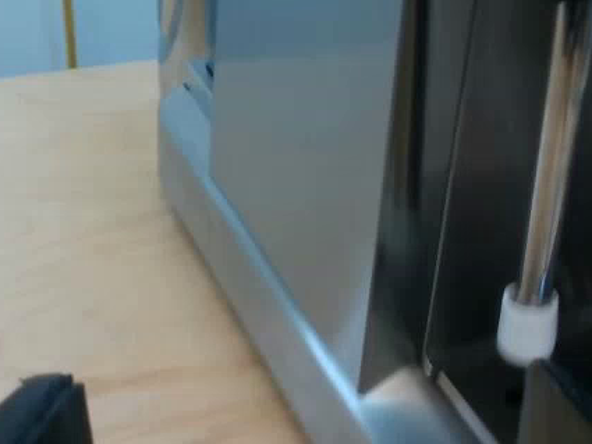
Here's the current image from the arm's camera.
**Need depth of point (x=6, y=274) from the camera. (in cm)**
33.5 centimeters

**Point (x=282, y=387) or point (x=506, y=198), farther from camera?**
point (x=282, y=387)

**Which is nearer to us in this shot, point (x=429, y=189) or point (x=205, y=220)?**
point (x=429, y=189)

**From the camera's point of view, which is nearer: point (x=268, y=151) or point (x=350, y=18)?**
point (x=350, y=18)

